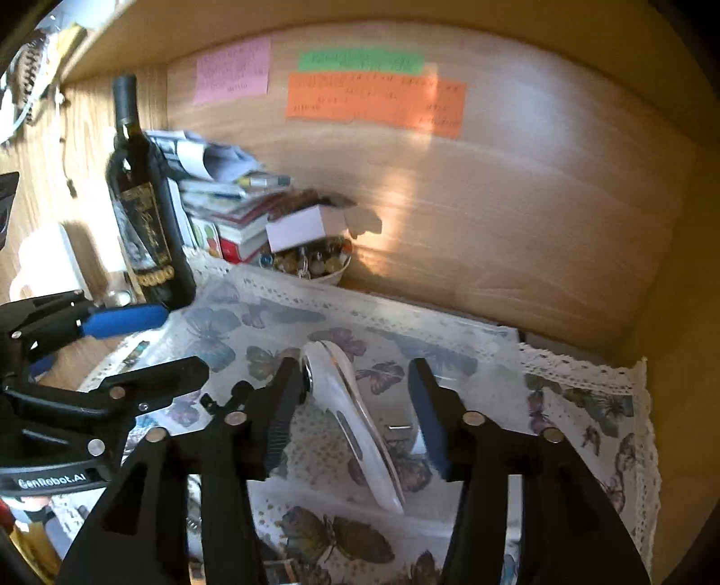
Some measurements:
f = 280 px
How far away does the spot at (254, 99) sit from the point where this was shot?

0.28 metres

Distance of the spot at (576, 200) relative to the spot at (266, 284)?

0.35 metres

How far away does the spot at (182, 144) sit from the point where this was shot?

0.21 metres

Give the depth of the spot at (321, 127) relative to the camera.

0.28 metres

Work out whether the spot at (263, 412) or the spot at (215, 209) is the more distant one.

The spot at (215, 209)

How far would I have to move to get from the spot at (215, 209) to the spot at (182, 144) in a straight line?

0.08 metres

